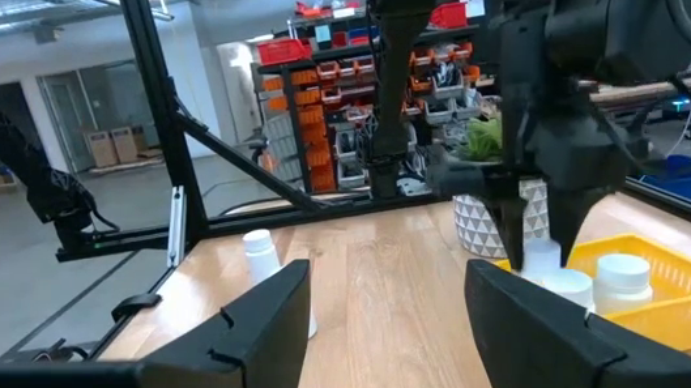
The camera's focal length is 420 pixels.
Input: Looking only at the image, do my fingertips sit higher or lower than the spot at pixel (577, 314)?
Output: higher
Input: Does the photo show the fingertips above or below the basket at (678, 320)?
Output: above
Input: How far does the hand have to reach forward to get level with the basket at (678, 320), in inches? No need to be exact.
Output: 7 in
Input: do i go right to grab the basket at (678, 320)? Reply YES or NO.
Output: YES
